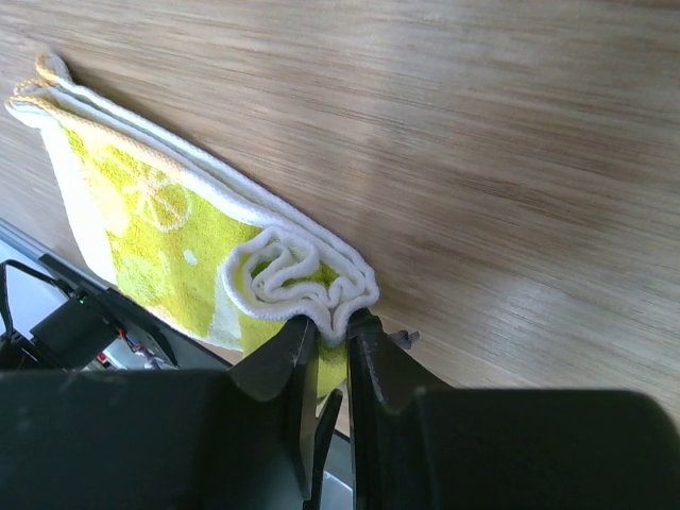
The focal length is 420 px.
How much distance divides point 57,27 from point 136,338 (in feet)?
1.177

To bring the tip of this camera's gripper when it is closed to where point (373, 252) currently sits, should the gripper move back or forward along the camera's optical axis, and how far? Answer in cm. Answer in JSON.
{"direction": "back", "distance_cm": 2.0}

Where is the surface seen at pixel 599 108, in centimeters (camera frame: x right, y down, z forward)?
(4.3, -2.4, 6.8)

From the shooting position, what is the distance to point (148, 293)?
0.226 metres

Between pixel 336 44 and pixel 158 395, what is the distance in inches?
3.10

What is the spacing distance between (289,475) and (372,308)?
3.45 inches

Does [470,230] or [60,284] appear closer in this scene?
[470,230]

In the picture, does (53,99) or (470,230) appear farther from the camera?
(53,99)

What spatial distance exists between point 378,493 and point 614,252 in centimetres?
6.5

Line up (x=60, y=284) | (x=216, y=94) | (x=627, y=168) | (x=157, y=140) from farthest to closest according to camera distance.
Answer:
1. (x=60, y=284)
2. (x=157, y=140)
3. (x=216, y=94)
4. (x=627, y=168)

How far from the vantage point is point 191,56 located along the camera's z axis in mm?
115

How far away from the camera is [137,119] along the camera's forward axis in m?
0.147

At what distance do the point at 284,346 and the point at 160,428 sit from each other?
0.065 m

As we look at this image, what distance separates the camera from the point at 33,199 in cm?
33.8

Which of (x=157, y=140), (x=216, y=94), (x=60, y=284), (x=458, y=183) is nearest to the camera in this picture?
(x=458, y=183)

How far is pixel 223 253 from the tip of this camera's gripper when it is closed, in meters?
0.049

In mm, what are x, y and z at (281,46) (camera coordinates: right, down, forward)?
(-14, -48, 95)

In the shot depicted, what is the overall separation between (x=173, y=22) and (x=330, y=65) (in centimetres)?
5.0

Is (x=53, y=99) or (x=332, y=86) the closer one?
(x=332, y=86)

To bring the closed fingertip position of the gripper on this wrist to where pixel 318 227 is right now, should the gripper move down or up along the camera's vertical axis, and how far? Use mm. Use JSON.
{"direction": "up", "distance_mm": 26}

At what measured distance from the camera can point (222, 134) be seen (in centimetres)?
13.1

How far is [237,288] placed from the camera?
5.41 inches

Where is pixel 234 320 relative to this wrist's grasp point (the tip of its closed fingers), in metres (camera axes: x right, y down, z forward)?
(-0.047, 0.012, 0.043)

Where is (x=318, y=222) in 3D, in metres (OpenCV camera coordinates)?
(-0.008, -0.010, 0.134)

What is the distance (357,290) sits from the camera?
134 mm

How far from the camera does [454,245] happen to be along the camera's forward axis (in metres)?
0.108

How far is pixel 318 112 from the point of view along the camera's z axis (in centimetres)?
10.3
